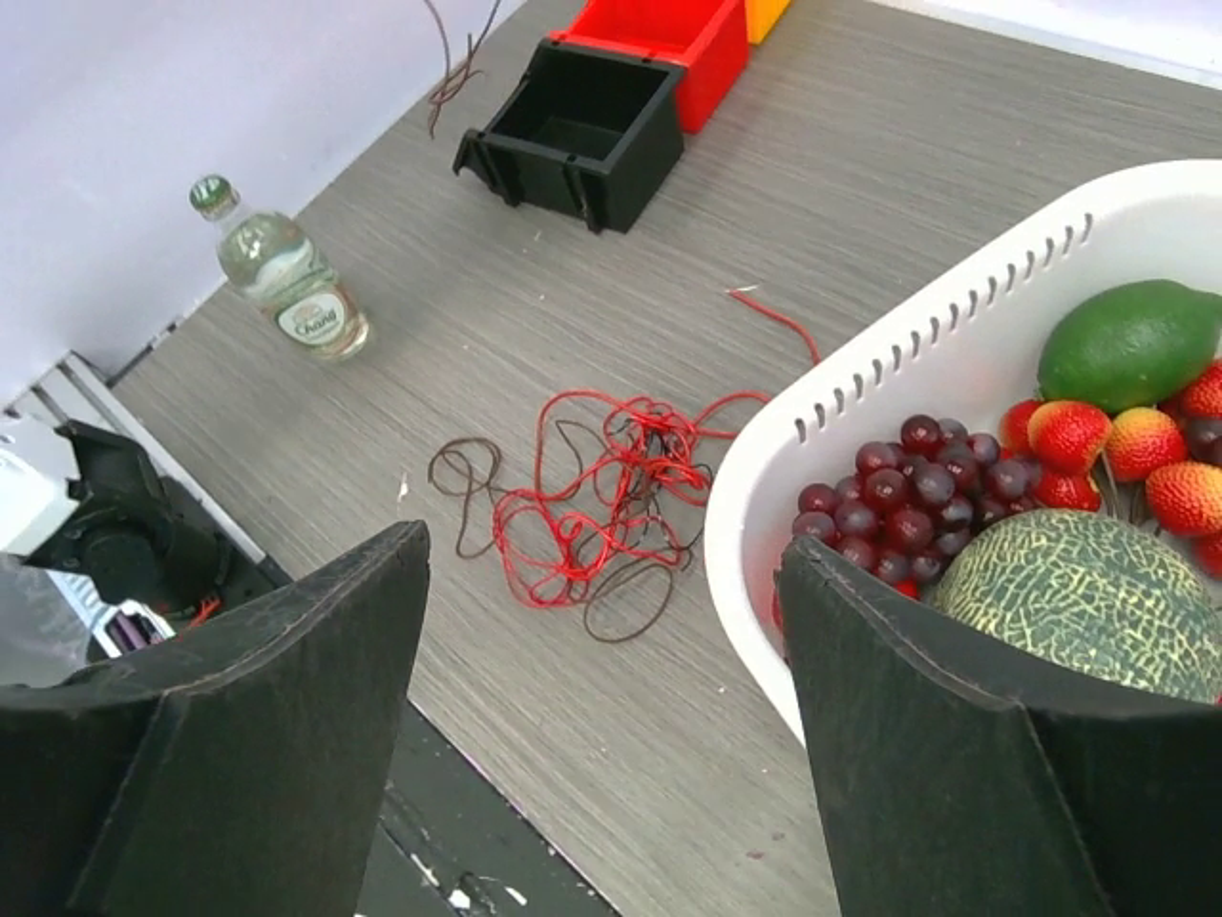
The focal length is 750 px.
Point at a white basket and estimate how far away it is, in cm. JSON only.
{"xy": [951, 352], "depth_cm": 37.4}
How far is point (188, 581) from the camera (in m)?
0.504
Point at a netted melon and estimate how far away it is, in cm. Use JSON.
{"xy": [1079, 591], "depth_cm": 30.2}
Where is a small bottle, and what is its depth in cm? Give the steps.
Location: (273, 262)
Opposite edges: (194, 185), (358, 348)
Size in the image = √((358 - 194)² + (348 - 185)²) = 231 px
Real size ≈ 16.5 cm
Distance from the camera = focal length × real size / size in the image = 750 × 16.5 / 231 = 53.6 cm
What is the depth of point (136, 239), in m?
0.690
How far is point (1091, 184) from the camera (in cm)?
36.0
